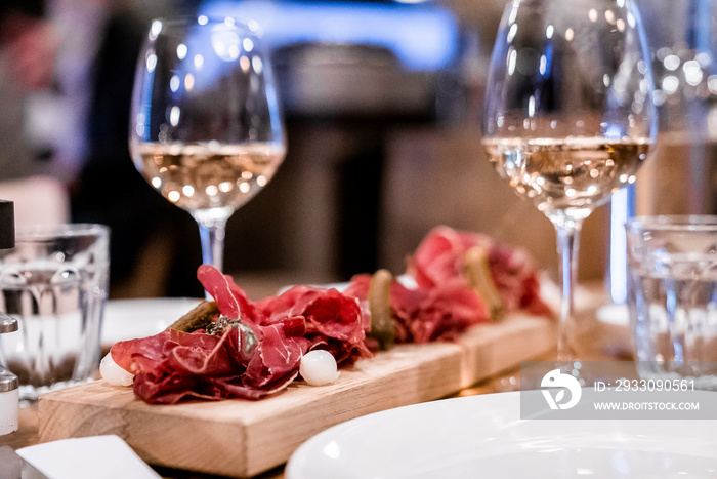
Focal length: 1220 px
Query: What's the as-the-crow-flies distance from the glass rim at (x=204, y=22) to the wine glass at (x=205, y=120)?
Result: Approximately 5.4 cm.
Query: The surface at (x=490, y=289) or the wine glass stem at (x=567, y=284), farther from camera?
Result: I'd go with the surface at (x=490, y=289).
Query: Depth reading at the wine glass at (x=205, y=120)?
Result: That's 68.1 cm.
Query: Find which of the surface at (x=457, y=289) and the surface at (x=1, y=217) lies farther from the camera.
Result: The more distant is the surface at (x=457, y=289).
